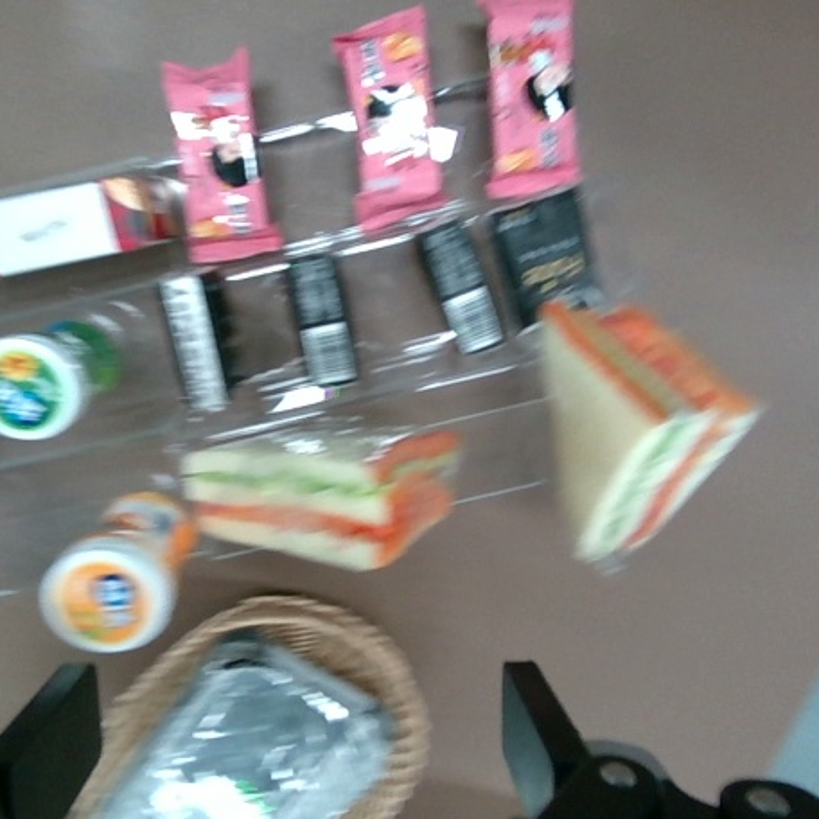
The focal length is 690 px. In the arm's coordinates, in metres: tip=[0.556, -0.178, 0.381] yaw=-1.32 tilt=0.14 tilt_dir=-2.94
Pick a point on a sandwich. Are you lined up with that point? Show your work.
Sandwich: at (345, 498)
Where the gripper would land: (331, 461)
Gap right in the image ~ 0.006 m
Gap up in the image ~ -0.013 m
Image right, in the arm's axes = (cos(yaw), sin(yaw)) = (cos(-1.32), sin(-1.32)) = (0.248, -0.969)
Image up, in the arm's axes = (-sin(yaw), cos(yaw)) = (0.969, 0.248)
Move = gap right * image right + gap up * image up = 0.006 * (0.248, -0.969) + (-0.013) * (0.969, 0.248) = (-0.011, -0.009) m
New position = tip + move = (0.556, -0.178) + (-0.011, -0.009) = (0.545, -0.187) m
Distance to move = sqrt((-0.011)**2 + (-0.009)**2) = 0.014 m
Lined up (within 0.02 m)? 0.014 < 0.02, so yes
